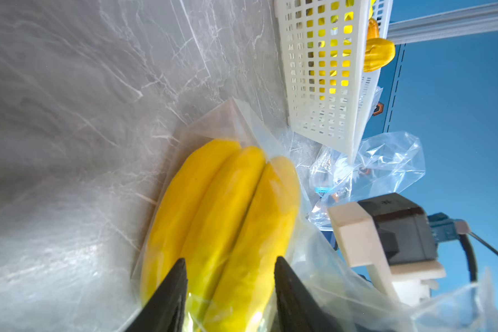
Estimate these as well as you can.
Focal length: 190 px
### Which direction and how far sideways to align the fingertips with the white basket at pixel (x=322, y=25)? A rough figure will do.
99 millimeters right.

### If the gripper moves 400 millimeters in the direction it points, is it still short of the white basket, or not?
No.

### Give the vertical distance between the gripper's pointing direction and the white basket in the hand-mounted camera view. A rough figure will do.
119 millimeters up.

